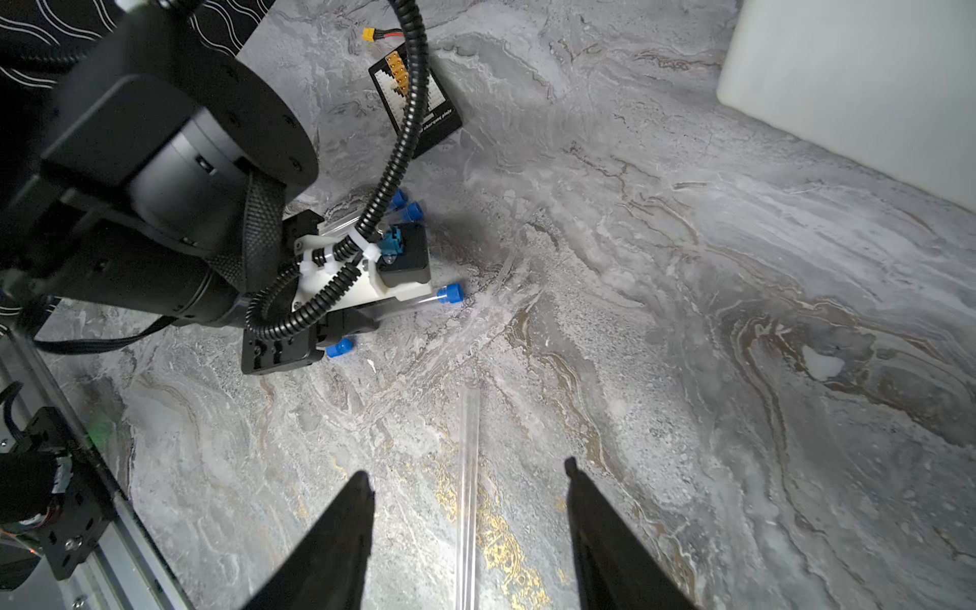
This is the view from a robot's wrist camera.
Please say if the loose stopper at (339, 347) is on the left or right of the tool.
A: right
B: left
B: left
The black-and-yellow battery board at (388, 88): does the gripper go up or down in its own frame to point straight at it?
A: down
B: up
B: up
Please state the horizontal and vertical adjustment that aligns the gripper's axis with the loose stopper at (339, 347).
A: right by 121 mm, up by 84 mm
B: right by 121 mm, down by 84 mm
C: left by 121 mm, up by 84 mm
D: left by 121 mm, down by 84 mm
D: left by 121 mm, down by 84 mm
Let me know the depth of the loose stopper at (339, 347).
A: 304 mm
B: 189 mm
A: 304 mm
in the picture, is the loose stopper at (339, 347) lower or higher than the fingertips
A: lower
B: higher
B: higher
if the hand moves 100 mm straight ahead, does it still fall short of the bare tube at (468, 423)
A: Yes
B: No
A: Yes
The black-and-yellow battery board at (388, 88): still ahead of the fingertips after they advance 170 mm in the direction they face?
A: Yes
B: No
A: Yes
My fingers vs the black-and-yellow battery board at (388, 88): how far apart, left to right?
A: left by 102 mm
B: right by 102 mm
A: left by 102 mm
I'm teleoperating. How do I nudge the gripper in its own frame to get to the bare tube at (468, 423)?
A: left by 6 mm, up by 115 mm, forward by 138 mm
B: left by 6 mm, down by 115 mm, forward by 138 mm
B: left by 6 mm, down by 115 mm, forward by 138 mm
